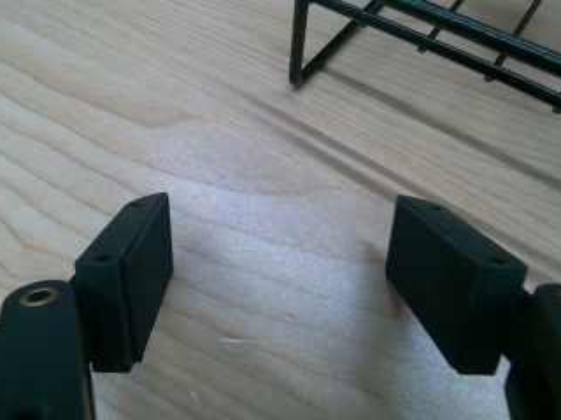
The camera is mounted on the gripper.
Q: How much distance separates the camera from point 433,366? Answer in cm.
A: About 9.8 cm from the camera.
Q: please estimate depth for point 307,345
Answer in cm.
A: Its depth is about 9.8 cm.
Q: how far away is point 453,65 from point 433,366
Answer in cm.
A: Around 11.3 cm, point to point.
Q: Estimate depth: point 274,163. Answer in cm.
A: Roughly 12.4 cm from the viewpoint.
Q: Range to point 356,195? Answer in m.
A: Around 0.121 m.
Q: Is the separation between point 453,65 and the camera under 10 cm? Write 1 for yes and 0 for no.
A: 0
